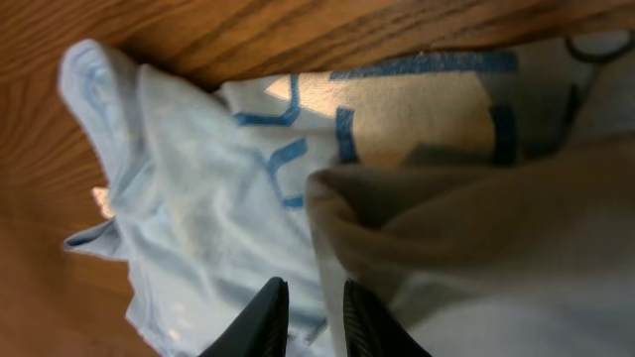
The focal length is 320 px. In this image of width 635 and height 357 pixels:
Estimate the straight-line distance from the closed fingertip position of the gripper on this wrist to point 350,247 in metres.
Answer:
0.021

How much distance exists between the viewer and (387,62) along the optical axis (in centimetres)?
11.4

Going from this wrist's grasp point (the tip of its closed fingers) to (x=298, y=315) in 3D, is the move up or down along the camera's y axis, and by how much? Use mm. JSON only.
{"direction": "down", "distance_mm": 37}

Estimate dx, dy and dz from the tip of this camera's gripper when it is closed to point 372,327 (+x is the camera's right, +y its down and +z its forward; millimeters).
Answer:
(12, -5, -31)

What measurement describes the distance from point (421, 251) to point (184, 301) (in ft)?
0.615

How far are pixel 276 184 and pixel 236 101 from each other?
0.121 ft

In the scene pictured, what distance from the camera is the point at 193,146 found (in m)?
0.138

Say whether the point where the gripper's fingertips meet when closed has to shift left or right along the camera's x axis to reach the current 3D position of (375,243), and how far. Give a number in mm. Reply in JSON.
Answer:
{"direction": "right", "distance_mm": 20}

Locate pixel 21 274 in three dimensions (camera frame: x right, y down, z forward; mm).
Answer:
(-378, 125, 411)

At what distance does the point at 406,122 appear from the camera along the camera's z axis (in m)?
0.110

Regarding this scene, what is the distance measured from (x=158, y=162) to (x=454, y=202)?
4.80 inches

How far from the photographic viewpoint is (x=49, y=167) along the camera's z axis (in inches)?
10.34

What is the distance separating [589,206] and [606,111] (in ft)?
0.084

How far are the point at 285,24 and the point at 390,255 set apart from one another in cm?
9.5

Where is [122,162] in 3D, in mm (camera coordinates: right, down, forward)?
(-94, -7, 156)

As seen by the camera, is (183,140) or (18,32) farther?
(18,32)

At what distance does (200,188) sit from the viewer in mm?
146

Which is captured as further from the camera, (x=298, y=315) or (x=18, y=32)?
(x=18, y=32)

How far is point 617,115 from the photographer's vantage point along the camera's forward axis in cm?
8.3

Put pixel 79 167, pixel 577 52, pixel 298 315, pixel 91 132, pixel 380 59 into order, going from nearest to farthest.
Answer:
1. pixel 577 52
2. pixel 380 59
3. pixel 298 315
4. pixel 91 132
5. pixel 79 167

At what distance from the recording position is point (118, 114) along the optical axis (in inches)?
5.62

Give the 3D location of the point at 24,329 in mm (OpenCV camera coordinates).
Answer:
(-468, 246, 515)

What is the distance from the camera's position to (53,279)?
362 mm

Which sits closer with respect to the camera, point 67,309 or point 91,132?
point 91,132

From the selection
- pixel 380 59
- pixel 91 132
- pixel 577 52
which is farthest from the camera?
pixel 91 132

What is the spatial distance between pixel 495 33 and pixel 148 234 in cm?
19.4

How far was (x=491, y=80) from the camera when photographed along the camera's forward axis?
9.5 centimetres
